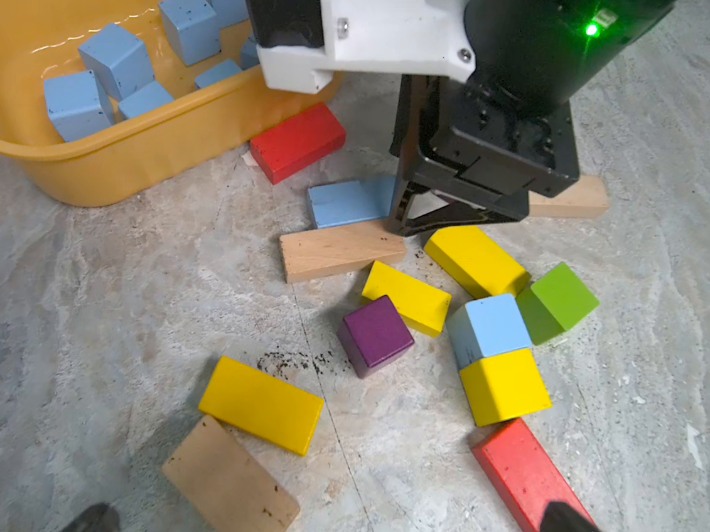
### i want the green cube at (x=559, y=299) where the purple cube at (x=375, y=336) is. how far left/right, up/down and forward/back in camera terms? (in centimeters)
10.6 centimeters to the left, 1.7 centimeters down, 1.7 centimeters back.

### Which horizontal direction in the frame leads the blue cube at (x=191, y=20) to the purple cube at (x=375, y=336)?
Right.

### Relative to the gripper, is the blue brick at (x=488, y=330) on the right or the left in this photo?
Right.

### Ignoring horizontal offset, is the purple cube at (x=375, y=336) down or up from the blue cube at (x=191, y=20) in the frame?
Down.

